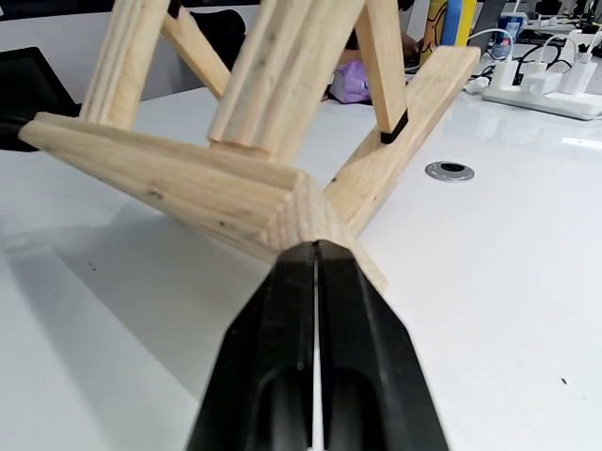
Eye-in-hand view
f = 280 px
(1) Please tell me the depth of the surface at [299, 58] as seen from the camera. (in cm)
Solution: I'd estimate 12.8 cm.
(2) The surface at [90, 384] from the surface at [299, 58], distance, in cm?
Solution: Just about 21.4 cm.
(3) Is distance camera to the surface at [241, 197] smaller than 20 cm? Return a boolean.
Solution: true
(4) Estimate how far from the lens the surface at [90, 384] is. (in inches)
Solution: About 6.7 in from the camera.
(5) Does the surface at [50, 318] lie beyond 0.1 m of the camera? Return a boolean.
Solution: true
